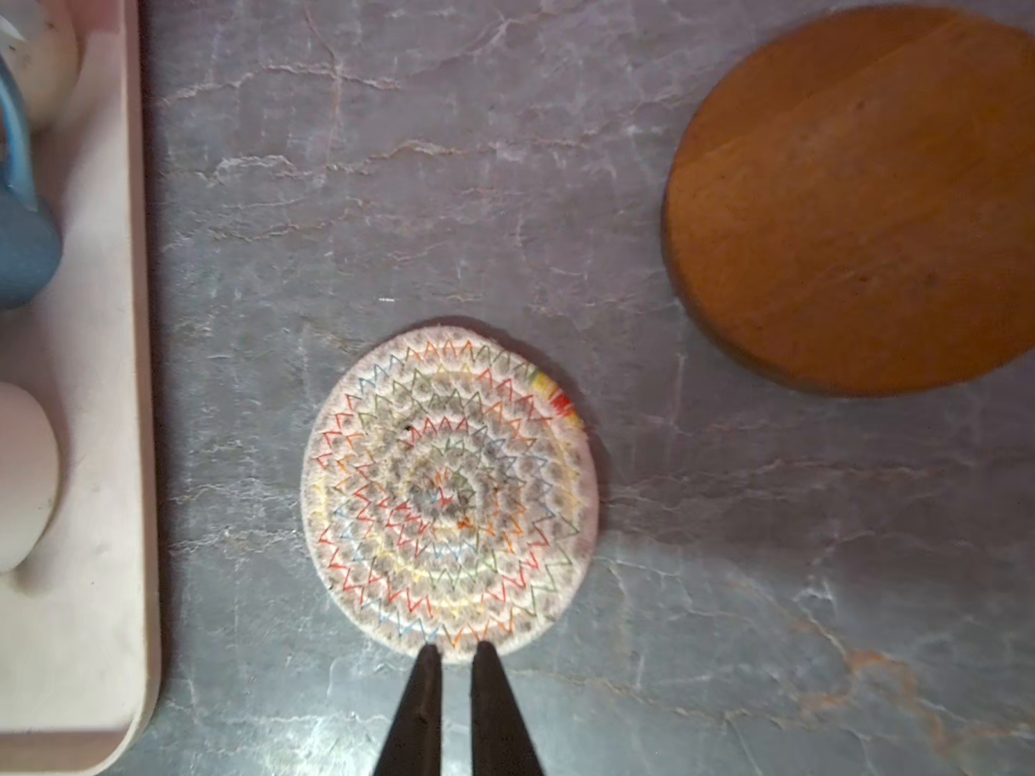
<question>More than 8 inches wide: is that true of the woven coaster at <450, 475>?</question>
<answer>No</answer>
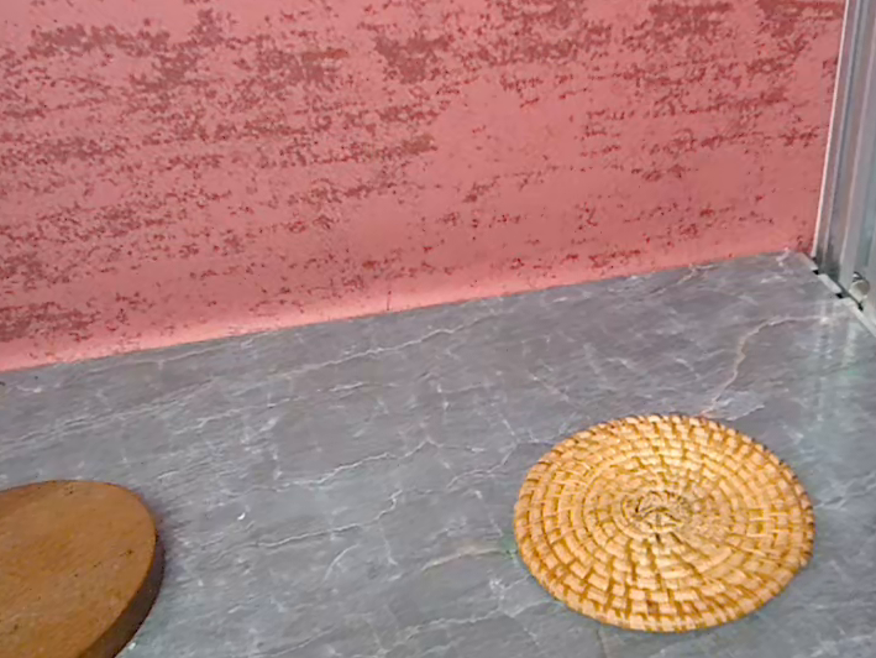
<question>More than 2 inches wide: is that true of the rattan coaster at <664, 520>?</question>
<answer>Yes</answer>
